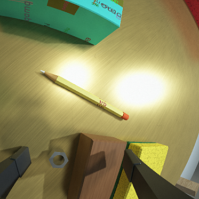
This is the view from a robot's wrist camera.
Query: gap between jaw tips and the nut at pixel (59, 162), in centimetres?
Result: About 2.1 centimetres.
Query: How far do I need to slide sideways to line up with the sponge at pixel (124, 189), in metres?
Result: Looks like 0.054 metres to the right.
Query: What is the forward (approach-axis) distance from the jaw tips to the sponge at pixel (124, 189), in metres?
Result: That'd be 0.017 metres.
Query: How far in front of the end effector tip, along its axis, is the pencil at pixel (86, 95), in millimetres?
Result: 24 millimetres more.
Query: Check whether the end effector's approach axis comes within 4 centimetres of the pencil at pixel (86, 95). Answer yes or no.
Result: No.
